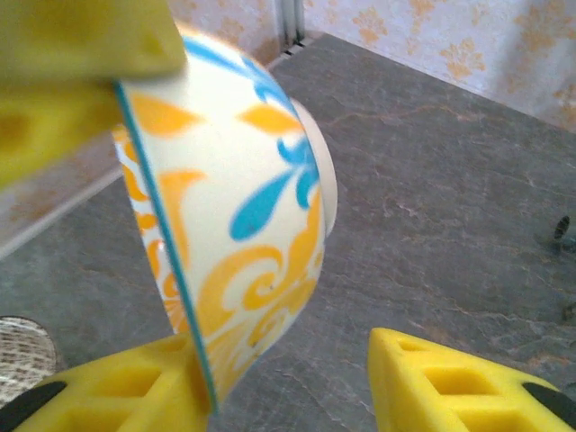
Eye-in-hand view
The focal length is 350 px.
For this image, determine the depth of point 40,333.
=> ~10.4 in
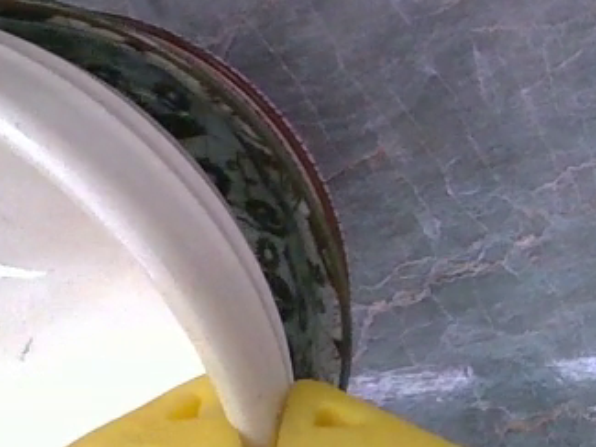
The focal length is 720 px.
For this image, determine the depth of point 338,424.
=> ~3.3 in
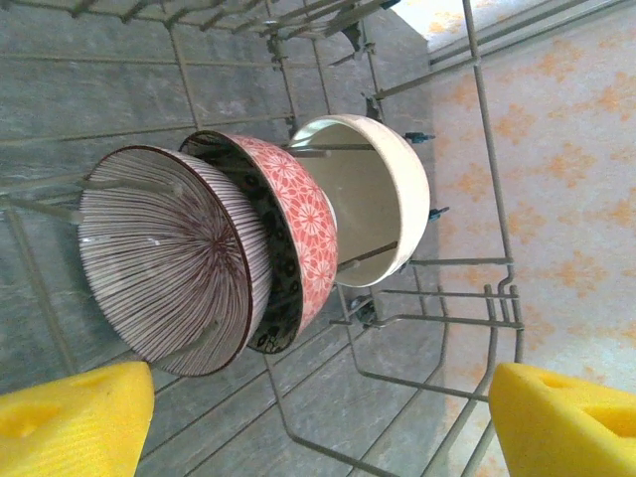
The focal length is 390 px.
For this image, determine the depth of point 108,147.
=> ~9.4 in
